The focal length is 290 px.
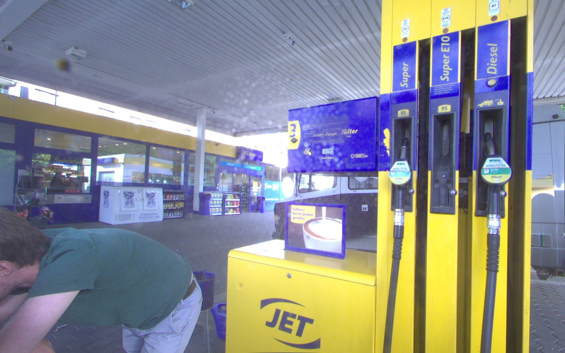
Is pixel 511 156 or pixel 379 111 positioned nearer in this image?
pixel 511 156

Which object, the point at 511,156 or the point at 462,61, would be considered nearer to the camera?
the point at 511,156

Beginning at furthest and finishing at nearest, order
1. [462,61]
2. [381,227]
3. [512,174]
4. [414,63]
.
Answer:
[381,227]
[414,63]
[462,61]
[512,174]

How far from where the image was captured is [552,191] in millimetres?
1095

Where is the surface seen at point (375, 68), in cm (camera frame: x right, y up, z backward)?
(38, 45, -119)

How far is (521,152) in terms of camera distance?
1.14m

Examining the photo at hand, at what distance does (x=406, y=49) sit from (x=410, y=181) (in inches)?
19.9

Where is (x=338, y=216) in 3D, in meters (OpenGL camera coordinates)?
(1.08, -0.66, -5.62)

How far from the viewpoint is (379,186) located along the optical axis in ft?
4.47

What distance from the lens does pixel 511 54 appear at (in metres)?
1.13

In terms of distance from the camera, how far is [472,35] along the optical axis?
1.05m

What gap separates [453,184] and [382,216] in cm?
421

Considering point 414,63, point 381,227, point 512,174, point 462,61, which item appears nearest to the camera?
point 512,174

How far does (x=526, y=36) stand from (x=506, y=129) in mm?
386

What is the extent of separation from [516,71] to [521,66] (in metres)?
0.03

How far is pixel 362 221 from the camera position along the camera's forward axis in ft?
17.5

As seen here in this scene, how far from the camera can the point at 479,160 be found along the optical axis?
3.59ft

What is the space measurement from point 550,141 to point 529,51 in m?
0.33

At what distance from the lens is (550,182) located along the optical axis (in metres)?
1.07

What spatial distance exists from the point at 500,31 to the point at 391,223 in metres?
4.38

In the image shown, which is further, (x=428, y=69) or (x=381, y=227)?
(x=381, y=227)

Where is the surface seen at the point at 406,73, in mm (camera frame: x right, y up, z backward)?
(493, 417, -1151)

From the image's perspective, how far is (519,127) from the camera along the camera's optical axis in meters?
1.18
